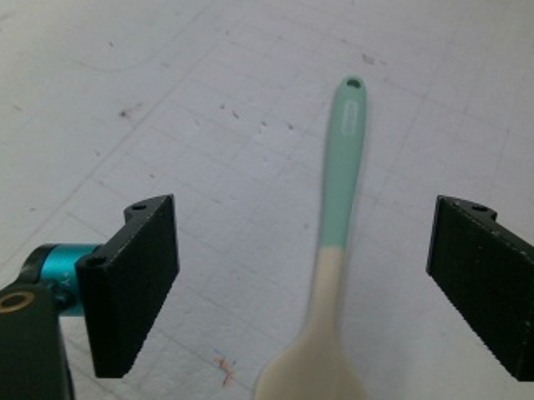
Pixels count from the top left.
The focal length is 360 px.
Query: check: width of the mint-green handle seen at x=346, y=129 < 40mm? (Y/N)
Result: Y
